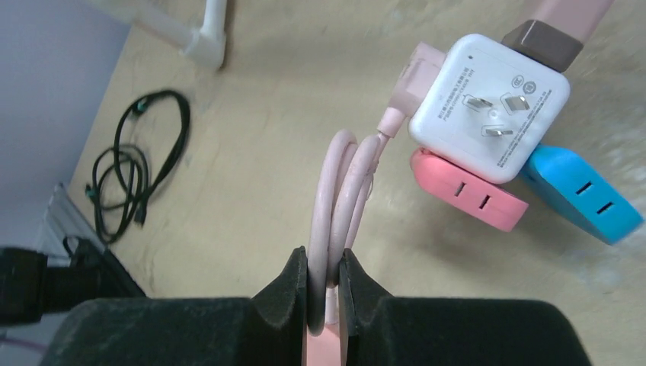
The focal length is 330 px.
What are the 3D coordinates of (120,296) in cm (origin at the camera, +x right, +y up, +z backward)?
(-27.4, -14.3, -43.0)

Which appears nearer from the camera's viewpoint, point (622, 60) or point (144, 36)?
point (622, 60)

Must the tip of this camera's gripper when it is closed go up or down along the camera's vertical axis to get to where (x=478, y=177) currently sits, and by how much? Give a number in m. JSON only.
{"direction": "up", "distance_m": 0.031}

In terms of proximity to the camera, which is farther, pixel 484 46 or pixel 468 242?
pixel 468 242

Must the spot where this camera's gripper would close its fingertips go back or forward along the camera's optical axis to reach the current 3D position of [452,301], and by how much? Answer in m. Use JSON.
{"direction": "back", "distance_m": 0.114}

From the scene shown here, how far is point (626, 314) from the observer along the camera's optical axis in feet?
0.58

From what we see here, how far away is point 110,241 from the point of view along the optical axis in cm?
49.0

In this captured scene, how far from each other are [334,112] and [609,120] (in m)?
0.20

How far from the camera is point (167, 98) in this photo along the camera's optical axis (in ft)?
1.57

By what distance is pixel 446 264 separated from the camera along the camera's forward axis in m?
0.23

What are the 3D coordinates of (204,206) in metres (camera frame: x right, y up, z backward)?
(-0.148, -0.022, -0.391)

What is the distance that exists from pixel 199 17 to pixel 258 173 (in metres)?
0.29

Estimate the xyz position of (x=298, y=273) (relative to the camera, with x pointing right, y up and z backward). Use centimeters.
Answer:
(-0.9, -2.6, -10.1)

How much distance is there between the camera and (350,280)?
0.308 ft

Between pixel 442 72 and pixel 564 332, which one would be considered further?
pixel 442 72

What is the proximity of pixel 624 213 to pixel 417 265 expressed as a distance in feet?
0.43

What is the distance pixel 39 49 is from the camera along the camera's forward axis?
0.54 metres

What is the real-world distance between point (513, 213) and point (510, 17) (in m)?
0.17

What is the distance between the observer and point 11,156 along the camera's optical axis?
1.861ft

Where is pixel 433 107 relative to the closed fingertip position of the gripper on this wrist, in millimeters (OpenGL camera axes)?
(50, 63, -5)

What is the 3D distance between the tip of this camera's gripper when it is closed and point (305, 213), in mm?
161

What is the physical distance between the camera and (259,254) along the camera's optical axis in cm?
33.0

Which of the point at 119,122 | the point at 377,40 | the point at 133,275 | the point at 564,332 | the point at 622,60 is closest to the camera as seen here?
the point at 564,332

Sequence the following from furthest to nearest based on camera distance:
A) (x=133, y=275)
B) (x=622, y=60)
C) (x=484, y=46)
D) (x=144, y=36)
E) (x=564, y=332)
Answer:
(x=144, y=36)
(x=133, y=275)
(x=622, y=60)
(x=484, y=46)
(x=564, y=332)

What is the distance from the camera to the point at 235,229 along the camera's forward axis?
1.163 ft

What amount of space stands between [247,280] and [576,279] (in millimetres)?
271

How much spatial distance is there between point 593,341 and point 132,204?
528mm
